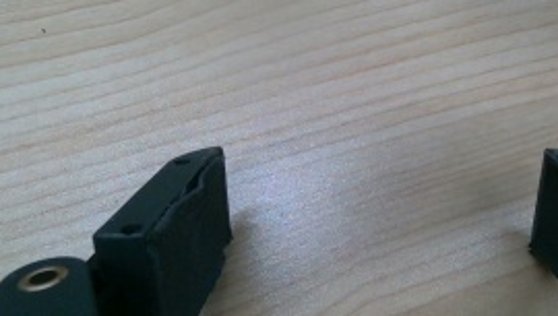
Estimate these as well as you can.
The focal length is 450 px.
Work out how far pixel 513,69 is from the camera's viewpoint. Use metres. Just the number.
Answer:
0.12
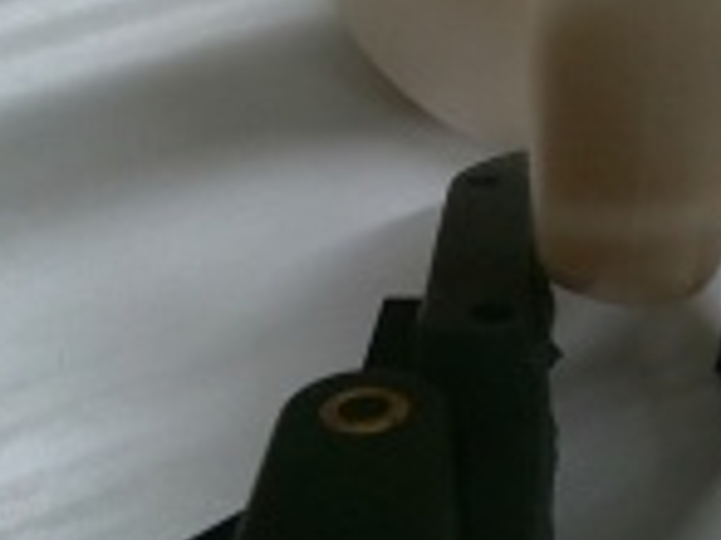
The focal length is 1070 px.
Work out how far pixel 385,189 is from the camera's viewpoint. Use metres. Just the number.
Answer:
0.12
